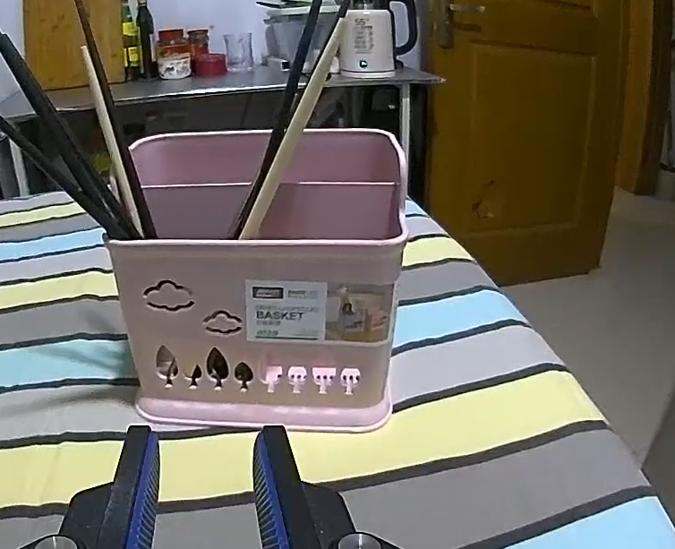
Estimate the distance from the camera to the spot at 225,148. In inches, please. Reply in plain English.
Estimated at 12.6 inches.
How much farther away does the spot at 628,343 sit than the spot at 306,254 in inches? Reply in plain English.
Looks like 55.2 inches.
How long would a straight line from the spot at 24,223 to the spot at 636,64 be in inches? Reply in plain English.
~123.9 inches
What's the depth of the spot at 539,393 in this frame in inches? Reply in plain English.
12.5 inches.
nearer the camera? the spot at 24,223 or the spot at 623,253
Reply in plain English.
The nearer one is the spot at 24,223.
At what distance from the camera does the spot at 636,64 appear in inches? Reply in plain English.
It's about 102.9 inches away.
